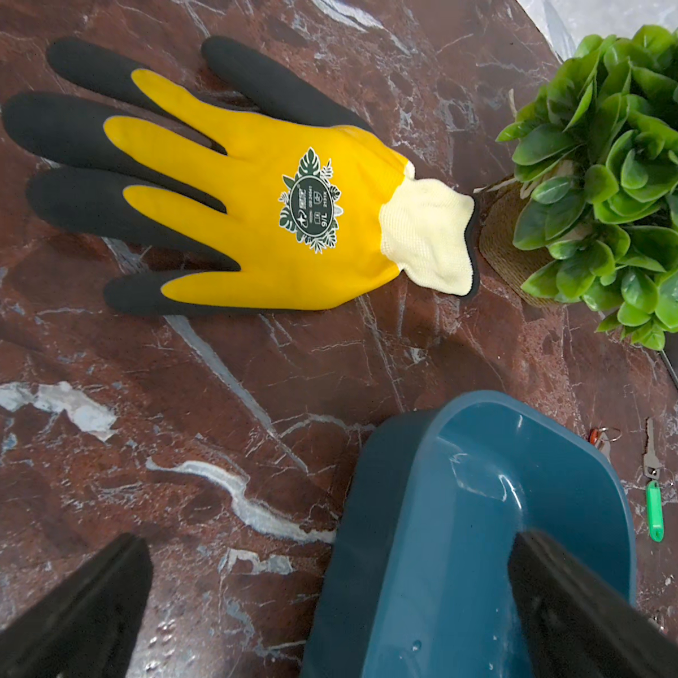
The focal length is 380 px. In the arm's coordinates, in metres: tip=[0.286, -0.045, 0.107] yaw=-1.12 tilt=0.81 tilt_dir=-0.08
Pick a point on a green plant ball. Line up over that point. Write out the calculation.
Green plant ball: at (658, 176)
Spot straight below the gripper: (231, 492)
Error right in the image ≈ 0.148 m
Error up in the image ≈ 0.127 m
Image right, in the arm's axes = (cos(yaw), sin(yaw)) = (cos(-1.12), sin(-1.12)) = (0.436, -0.900)
Image up, in the arm's axes = (-sin(yaw), cos(yaw)) = (0.900, 0.436)
Move = error right · image right + error up · image up = 0.148 · (0.436, -0.900) + 0.127 · (0.900, 0.436) = (0.179, -0.078) m
Target = tip + move = (0.286, -0.045) + (0.179, -0.078) = (0.465, -0.123) m
Length of the move = √(0.179² + (-0.078)²) = 0.195 m
Lined up before moving (within 0.02 m)? 0.195 ≥ 0.02, so no
